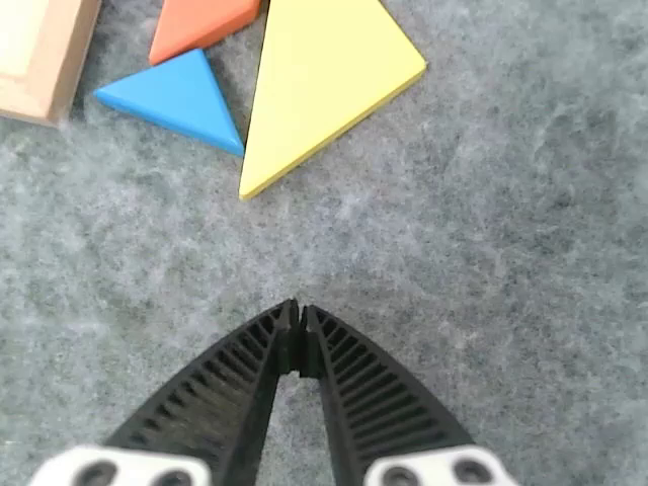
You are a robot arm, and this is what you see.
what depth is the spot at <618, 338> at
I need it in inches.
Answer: I'd estimate 5.3 inches.
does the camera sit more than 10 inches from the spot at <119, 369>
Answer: No.
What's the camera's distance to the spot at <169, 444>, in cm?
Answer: Roughly 8.0 centimetres from the viewpoint.
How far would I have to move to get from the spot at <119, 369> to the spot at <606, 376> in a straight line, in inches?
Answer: That's roughly 5.6 inches.
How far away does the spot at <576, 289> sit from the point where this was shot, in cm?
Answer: Estimated at 13.7 centimetres.
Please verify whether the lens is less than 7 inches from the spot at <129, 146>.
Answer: Yes.
